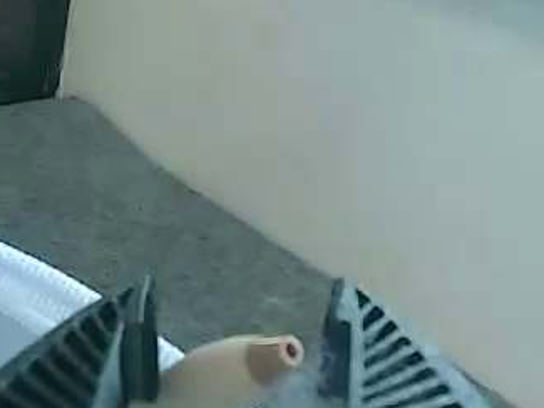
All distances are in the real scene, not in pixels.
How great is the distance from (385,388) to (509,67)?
0.360 meters

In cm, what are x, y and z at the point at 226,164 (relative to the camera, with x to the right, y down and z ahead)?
(-3.6, -3.1, 59.2)

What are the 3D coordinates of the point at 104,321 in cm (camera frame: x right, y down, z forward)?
(-2.5, 1.8, 11.4)

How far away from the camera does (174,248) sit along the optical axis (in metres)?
0.537

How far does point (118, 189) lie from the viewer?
59.0cm

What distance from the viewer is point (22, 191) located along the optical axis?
0.557m

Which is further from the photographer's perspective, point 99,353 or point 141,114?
point 141,114

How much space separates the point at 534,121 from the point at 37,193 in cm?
35.0

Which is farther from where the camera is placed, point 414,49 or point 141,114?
point 141,114

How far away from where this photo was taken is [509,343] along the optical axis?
0.467 meters

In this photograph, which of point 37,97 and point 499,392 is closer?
point 499,392

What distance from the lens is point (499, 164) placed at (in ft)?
1.459

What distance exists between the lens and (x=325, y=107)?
0.517 meters

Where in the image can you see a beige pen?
(225, 375)

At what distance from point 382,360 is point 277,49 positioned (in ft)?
1.463

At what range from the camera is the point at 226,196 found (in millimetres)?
600

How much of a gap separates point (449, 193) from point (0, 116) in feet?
1.336

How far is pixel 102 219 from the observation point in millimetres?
547
